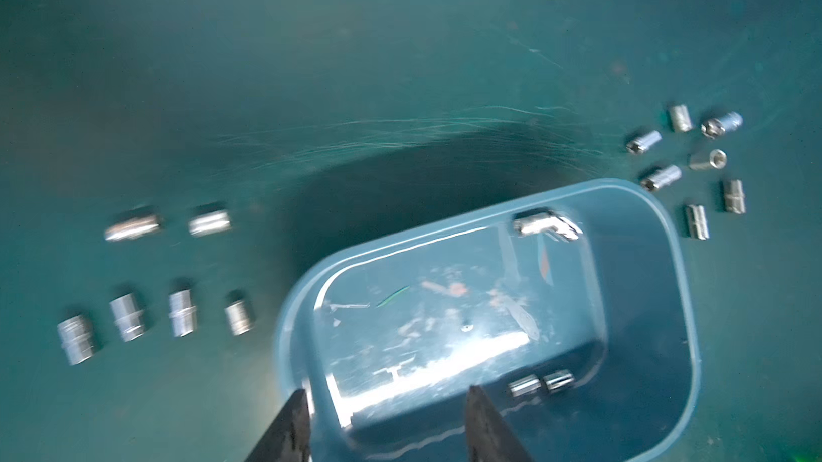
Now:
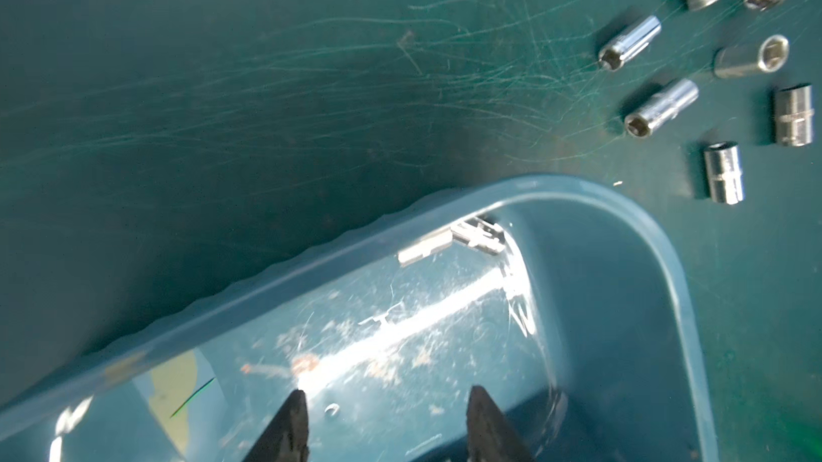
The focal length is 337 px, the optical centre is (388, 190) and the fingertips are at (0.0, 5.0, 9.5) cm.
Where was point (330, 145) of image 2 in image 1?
[488, 166]
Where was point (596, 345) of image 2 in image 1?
[628, 299]
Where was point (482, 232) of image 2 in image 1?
[566, 226]
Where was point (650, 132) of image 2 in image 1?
[655, 189]
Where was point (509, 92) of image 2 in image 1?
[580, 156]
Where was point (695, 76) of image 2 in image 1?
[678, 165]
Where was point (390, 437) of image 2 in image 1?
[497, 352]
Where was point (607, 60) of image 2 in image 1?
[632, 149]
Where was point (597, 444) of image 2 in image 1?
[627, 376]
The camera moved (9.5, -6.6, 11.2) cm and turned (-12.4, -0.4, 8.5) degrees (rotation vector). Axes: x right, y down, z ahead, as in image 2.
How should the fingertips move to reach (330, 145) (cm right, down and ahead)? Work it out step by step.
Match in image 1: (488, 166)
Lens distortion: small
With the camera's turn undone = (488, 166) rotated by (12.4, 0.4, -8.5) degrees = (485, 75)
Shift in x = 485 - 330 = 155 px
Pixels from centre = 485 - 388 = 97 px
Depth = (focal length · move right - pixels from centre · move ahead) / shift = (337 · 9.5 - 97 · 11.2) / 155 = (3201.5 - 1086.4) / 155 = 2115.1 / 155 = 13.6 cm
Right of the camera = (x - centre x) · depth / focal length = (330 - 388) · 13.6 / 337 = -2.3 cm
Down from the camera = (y - centre y) · depth / focal length = (145 - 190) · 13.6 / 337 = -1.8 cm
Offset = (right, down, depth) - fingertips = (-2.3, -1.8, 13.6) - (0.0, 5.0, 9.5) = (-2.3, -6.8, 4.1) cm
Between the fingers? no
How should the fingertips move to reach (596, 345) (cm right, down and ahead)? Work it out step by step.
Match in image 1: (628, 299)
Lens distortion: small
With the camera's turn undone = (628, 299) rotated by (12.4, 0.4, -8.5) degrees = (631, 188)
Shift in y = 188 - 345 = -157 px
Pixels from centre = 188 - 190 = -2 px
Depth = (focal length · move down - pixels from centre · move ahead) / shift = (337 · (-6.6) - (-2) · 11.2) / (-157) = (-2224.2 - (-22.4)) / (-157) = -2201.8 / (-157) = 14.0 cm
Right of the camera ≈ 8.6 cm
Down from the camera ≈ 6.0 cm
Offset = (right, down, depth) - fingertips = (8.6, 6.0, 14.0) - (0.0, 5.0, 9.5) = (8.6, 1.0, 4.5) cm
Between the fingers? no
